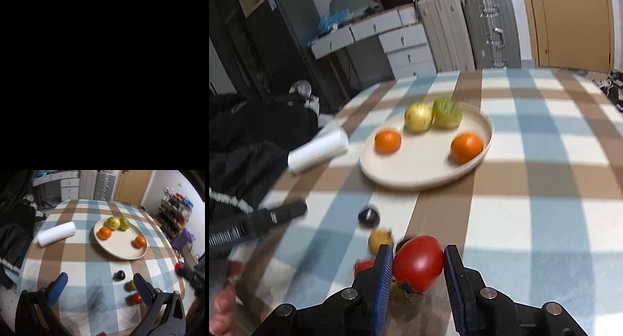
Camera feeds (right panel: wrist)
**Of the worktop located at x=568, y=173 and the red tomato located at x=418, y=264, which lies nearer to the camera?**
The nearer one is the red tomato.

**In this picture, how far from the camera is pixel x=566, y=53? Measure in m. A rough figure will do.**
It's 1.81 meters away.

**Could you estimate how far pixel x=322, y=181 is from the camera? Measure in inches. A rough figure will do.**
Looks like 14 inches.

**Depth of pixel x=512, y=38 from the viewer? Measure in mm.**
1442 millimeters from the camera.

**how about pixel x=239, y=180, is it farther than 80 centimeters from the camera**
no

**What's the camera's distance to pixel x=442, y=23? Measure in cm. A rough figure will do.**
153 centimeters or so.

